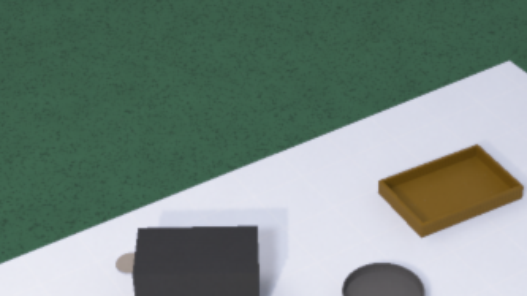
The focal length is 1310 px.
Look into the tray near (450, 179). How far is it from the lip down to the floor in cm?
1
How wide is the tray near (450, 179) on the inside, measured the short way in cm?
6
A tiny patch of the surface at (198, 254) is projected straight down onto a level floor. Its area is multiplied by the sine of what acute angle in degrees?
90
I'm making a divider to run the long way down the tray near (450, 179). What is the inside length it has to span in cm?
9
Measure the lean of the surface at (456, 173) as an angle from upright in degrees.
88
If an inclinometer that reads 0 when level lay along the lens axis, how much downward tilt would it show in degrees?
38
